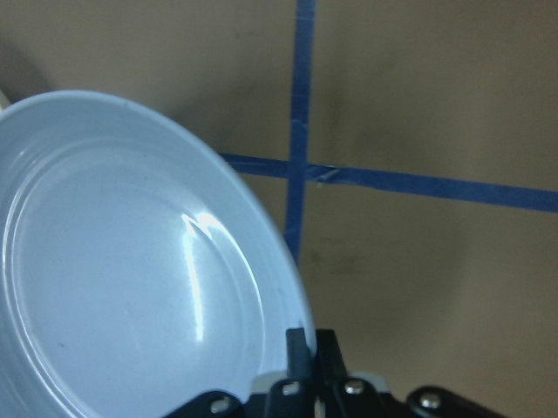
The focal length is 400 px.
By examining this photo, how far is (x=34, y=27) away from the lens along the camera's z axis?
0.246 metres

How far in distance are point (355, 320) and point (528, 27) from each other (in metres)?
0.165

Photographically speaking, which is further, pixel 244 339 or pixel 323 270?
pixel 323 270

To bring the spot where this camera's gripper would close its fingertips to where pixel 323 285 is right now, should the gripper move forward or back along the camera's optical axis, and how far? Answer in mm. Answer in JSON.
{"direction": "forward", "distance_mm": 68}

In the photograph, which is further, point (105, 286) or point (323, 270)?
point (323, 270)

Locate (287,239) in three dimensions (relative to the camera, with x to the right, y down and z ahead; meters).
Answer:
(0.002, 0.019, 0.229)

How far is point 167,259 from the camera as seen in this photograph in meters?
0.187

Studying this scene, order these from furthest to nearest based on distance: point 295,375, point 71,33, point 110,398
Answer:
point 71,33 → point 110,398 → point 295,375

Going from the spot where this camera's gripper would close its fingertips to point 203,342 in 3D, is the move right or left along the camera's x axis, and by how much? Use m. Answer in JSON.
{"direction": "left", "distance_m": 0.049}

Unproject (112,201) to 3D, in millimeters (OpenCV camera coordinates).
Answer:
(-80, -2, 188)

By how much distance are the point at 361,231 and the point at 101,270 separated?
0.435 feet

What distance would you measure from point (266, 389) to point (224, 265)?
0.070m

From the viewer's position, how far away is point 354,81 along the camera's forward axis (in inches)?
7.82

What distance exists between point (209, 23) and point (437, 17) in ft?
0.374

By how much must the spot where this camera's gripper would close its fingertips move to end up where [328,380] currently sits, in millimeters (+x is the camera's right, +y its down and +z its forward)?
(2, -7, -38)

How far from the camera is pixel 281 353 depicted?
0.562 ft

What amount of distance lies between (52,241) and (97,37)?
4.82 inches

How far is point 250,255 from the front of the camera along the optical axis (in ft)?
0.577

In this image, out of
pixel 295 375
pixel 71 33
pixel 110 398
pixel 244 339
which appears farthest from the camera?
pixel 71 33

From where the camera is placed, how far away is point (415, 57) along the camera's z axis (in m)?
0.188

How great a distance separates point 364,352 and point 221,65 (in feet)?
0.585

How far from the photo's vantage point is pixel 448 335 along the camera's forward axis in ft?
0.698

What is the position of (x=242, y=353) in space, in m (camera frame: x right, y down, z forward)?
(-0.019, 0.067, 0.183)

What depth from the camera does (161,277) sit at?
189 millimetres

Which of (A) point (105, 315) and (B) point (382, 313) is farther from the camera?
(B) point (382, 313)

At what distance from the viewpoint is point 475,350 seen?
210 mm

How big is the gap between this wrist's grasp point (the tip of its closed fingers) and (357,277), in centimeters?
7.1
